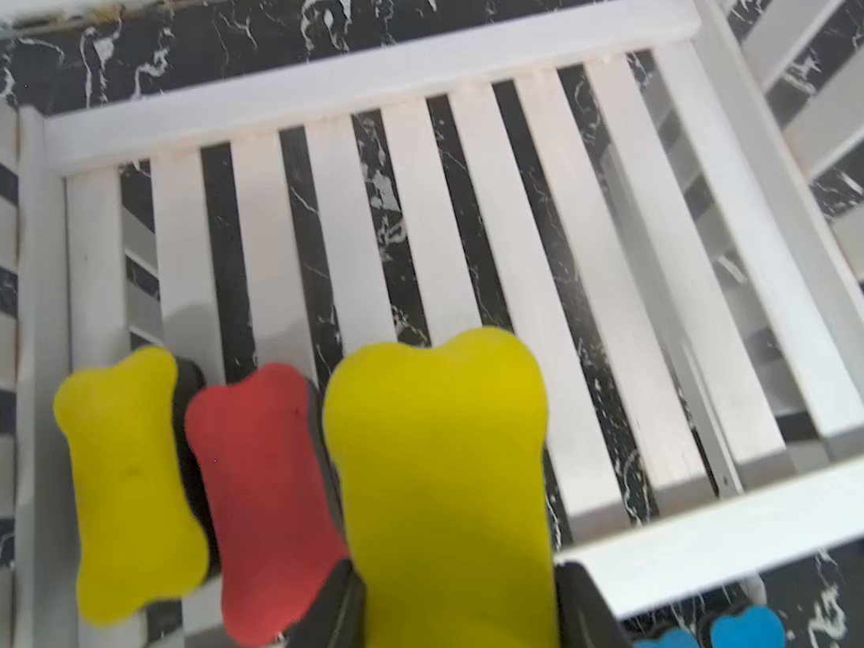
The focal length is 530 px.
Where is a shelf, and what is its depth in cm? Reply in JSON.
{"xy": [498, 193], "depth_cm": 21.1}
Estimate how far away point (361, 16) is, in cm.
39.7
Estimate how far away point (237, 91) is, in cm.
21.1
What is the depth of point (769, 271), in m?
0.203
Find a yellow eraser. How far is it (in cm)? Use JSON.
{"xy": [455, 483], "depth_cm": 8.5}
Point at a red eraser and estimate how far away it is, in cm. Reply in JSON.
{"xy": [260, 507], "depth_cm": 15.3}
